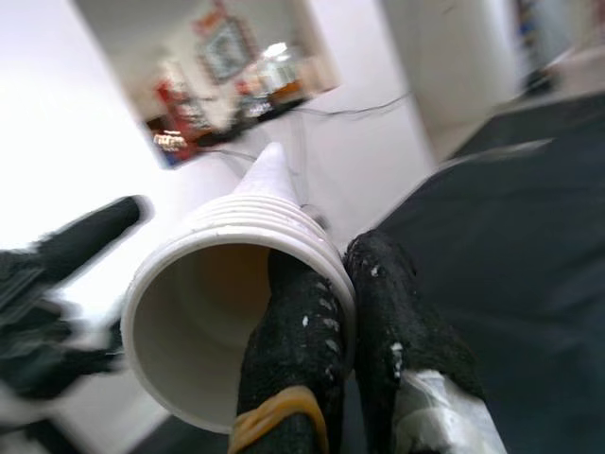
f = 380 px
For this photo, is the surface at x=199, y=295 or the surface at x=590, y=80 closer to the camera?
surface at x=199, y=295
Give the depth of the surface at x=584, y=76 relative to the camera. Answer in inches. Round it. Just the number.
34
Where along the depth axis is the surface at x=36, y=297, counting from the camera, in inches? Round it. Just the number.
8
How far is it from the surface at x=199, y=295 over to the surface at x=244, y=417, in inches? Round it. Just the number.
2
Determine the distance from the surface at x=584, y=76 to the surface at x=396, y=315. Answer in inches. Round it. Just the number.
42
